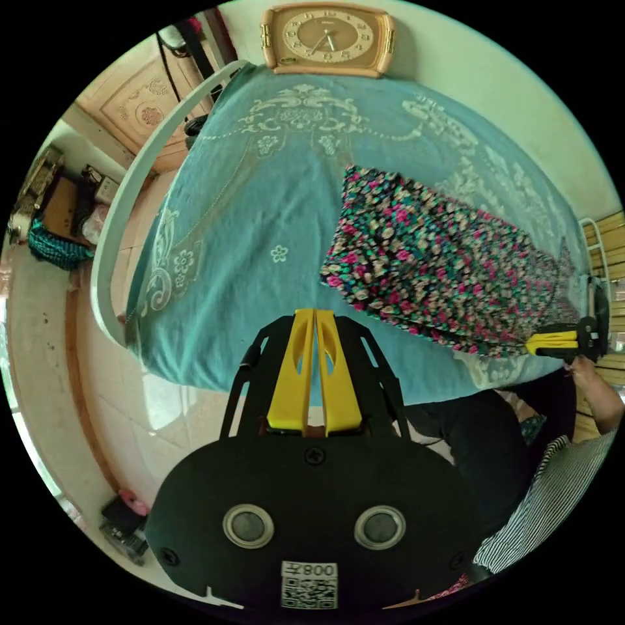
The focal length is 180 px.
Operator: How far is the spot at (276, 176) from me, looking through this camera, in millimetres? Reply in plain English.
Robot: Looking through the camera, the spot at (276, 176) is about 257 millimeters away.
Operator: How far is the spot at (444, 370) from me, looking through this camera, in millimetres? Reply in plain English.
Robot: Looking through the camera, the spot at (444, 370) is about 249 millimeters away.
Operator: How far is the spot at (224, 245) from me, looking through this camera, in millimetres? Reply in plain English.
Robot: Looking through the camera, the spot at (224, 245) is about 254 millimeters away.
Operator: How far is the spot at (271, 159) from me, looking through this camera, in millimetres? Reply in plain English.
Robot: Looking through the camera, the spot at (271, 159) is about 258 millimeters away.
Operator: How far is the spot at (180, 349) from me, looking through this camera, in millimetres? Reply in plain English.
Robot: Looking through the camera, the spot at (180, 349) is about 247 millimeters away.
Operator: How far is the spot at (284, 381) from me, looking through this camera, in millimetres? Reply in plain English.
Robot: Looking through the camera, the spot at (284, 381) is about 76 millimeters away.
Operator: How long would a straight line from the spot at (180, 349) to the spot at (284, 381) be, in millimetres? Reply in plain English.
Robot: From the spot at (180, 349) to the spot at (284, 381) it is 269 millimeters.
